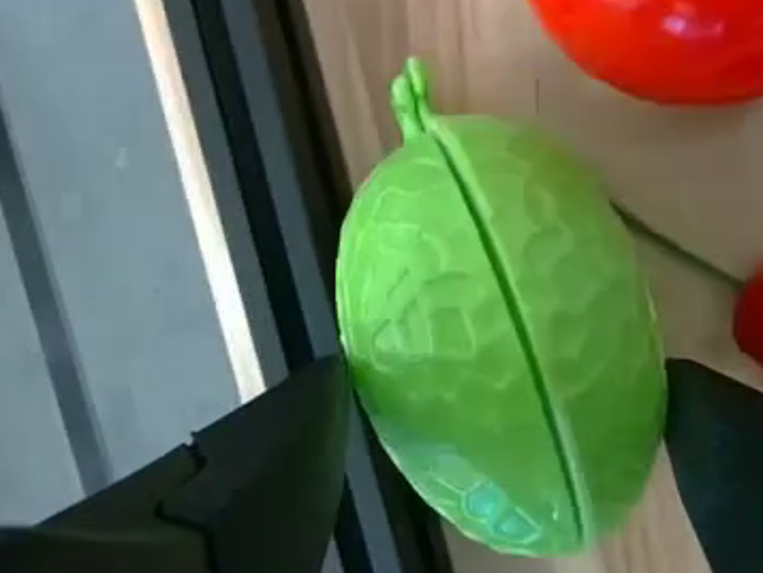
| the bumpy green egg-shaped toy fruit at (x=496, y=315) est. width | 0.04 meters |
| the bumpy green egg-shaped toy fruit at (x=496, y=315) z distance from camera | 0.09 meters |
